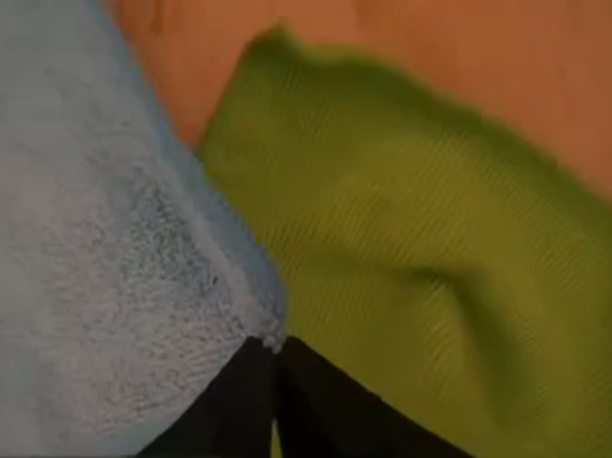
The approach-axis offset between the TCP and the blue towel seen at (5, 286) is 5.6 cm.
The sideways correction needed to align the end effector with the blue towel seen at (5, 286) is 8.4 cm to the left.
